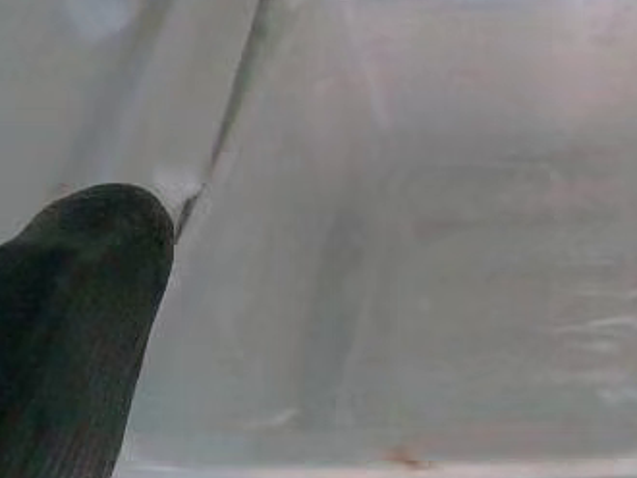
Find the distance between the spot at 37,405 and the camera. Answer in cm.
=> ~6.6 centimeters
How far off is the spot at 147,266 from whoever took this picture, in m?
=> ~0.095 meters
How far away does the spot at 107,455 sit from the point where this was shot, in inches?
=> ~3.3 inches
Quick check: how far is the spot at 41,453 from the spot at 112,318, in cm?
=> ~1.8 centimeters
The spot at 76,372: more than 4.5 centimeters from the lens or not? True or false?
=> true
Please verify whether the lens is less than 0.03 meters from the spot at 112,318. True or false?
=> false
